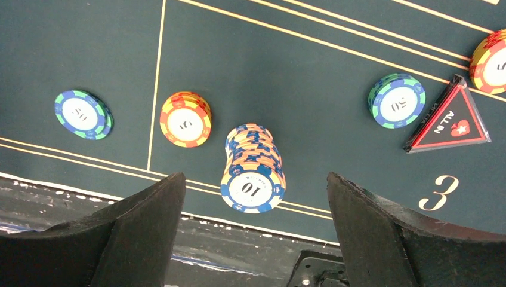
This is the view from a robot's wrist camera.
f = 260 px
side shift to align with the red triangle marker at 450,128 (centimeters; use signs: + is left) = -16
the red triangle marker at 450,128 along-axis offset from the gripper tips (centimeters) = 7
